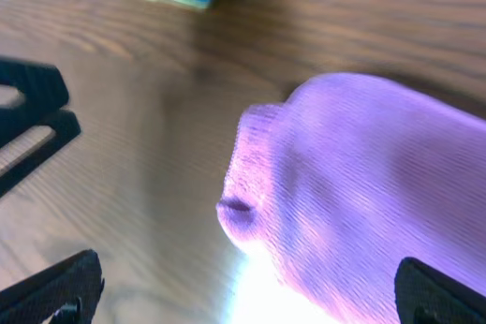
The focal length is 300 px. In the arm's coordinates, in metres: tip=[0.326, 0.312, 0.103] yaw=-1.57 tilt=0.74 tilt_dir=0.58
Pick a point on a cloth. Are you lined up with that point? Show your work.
Cloth: pixel (376, 178)
Where the gripper would land if lowered straight down: (309, 255)
Gap right in the picture ≈ 0.035 m
Gap up in the picture ≈ 0.039 m
Picture right, in the arm's axes = (cos(yaw), sin(yaw)) = (cos(-1.57), sin(-1.57)) = (0.001, -1.000)
Picture up, in the arm's axes = (-sin(yaw), cos(yaw)) = (1.000, 0.001)
Move = gap right × picture right + gap up × picture up = 0.035 × (0.001, -1.000) + 0.039 × (1.000, 0.001) = (0.039, -0.035) m
New position = tip + move = (0.326, 0.312) + (0.039, -0.035) = (0.365, 0.277) m
Length of the move = √(0.039² + (-0.035)²) = 0.052 m
Lined up (within 0.02 m)? 0.052 ≥ 0.02, so no
